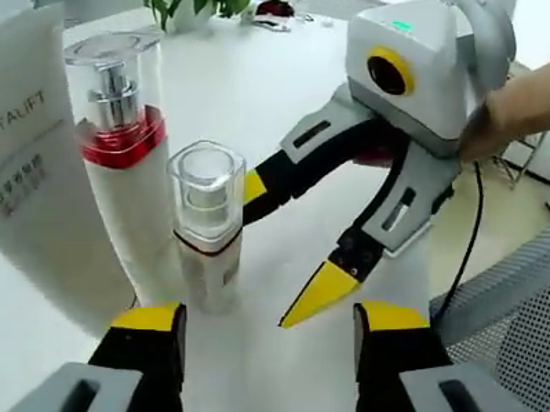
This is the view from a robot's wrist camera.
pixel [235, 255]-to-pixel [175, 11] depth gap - 527 mm
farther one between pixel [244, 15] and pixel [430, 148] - pixel [244, 15]
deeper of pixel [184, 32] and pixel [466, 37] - pixel [184, 32]
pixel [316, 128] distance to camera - 175 mm
